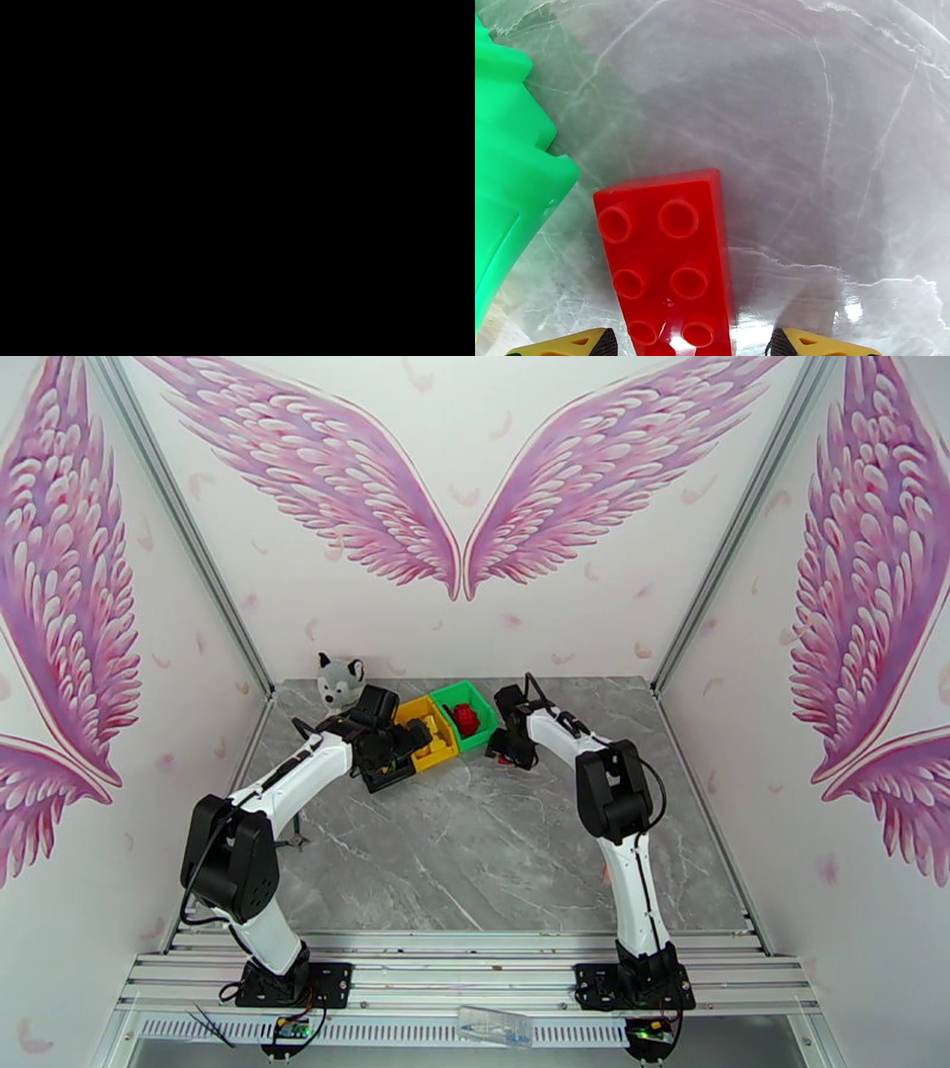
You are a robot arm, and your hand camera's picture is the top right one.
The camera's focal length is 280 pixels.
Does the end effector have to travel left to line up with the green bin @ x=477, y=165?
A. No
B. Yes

B.

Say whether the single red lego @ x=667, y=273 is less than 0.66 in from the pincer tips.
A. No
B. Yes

A.

